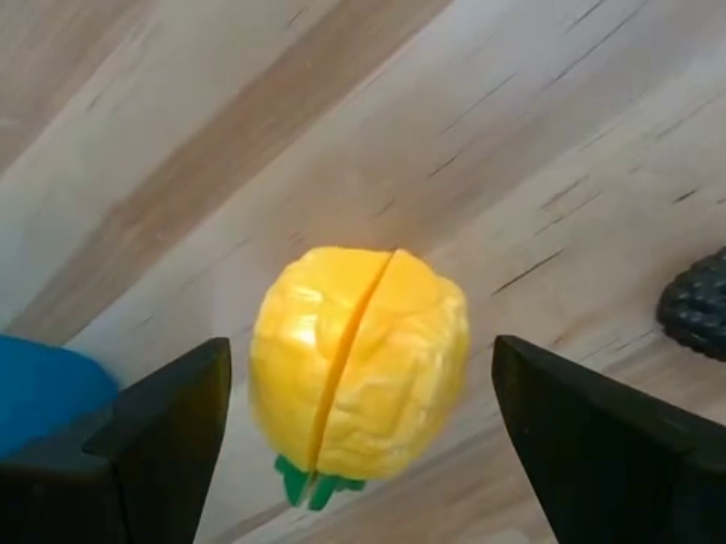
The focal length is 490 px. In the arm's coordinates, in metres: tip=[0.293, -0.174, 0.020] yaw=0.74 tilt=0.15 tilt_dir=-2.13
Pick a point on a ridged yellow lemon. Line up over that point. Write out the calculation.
Ridged yellow lemon: at (356, 375)
Going straight down, the gripper lands at: (368, 356)
Offset right in the picture ≈ -0.002 m
Offset up in the picture ≈ 0.007 m (measured in the arm's xy plane; from this camera angle, the point appears below the landing spot)
Picture right, in the arm's axes = (cos(yaw), sin(yaw)) = (cos(0.74), sin(0.74)) = (0.738, 0.674)
Picture up, in the arm's axes = (-sin(yaw), cos(yaw)) = (-0.674, 0.738)
Move = offset right × picture right + offset up × picture up = -0.002 × (0.738, 0.674) + 0.007 × (-0.674, 0.738) = (-0.006, 0.004) m
Goal = tip + move = (0.293, -0.174) + (-0.006, 0.004) = (0.287, -0.170) m
Length of the move = √((-0.006)² + 0.004²) = 0.007 m
Lined up already (within 0.02 m)? 0.007 < 0.02, so yes
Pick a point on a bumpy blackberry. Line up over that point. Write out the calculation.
Bumpy blackberry: at (723, 302)
Going straight down, the gripper lands at: (368, 356)
Offset right in the picture ≈ 0.078 m
Offset up in the picture ≈ 0.011 m
Picture right, in the arm's axes = (cos(yaw), sin(yaw)) = (cos(0.74), sin(0.74)) = (0.738, 0.674)
Picture up, in the arm's axes = (-sin(yaw), cos(yaw)) = (-0.674, 0.738)
Move = offset right × picture right + offset up × picture up = 0.078 × (0.738, 0.674) + 0.011 × (-0.674, 0.738) = (0.050, 0.061) m
Goal = tip + move = (0.293, -0.174) + (0.050, 0.061) = (0.343, -0.113) m
Length of the move = √(0.050² + 0.061²) = 0.079 m
Lined up already (within 0.02 m)? 0.079 ≥ 0.02, so no
